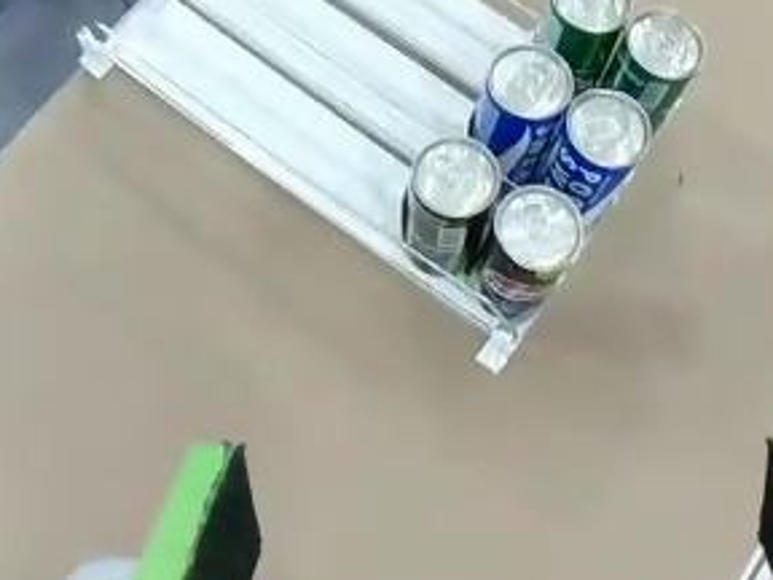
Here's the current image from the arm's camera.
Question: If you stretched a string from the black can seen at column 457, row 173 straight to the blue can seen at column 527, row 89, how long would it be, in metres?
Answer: They're about 0.064 metres apart.

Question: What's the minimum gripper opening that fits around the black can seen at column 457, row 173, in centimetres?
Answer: 4.8 centimetres or so.

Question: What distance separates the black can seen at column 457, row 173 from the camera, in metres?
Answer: Around 0.559 metres.

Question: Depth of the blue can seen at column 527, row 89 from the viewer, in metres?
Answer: Maybe 0.569 metres.

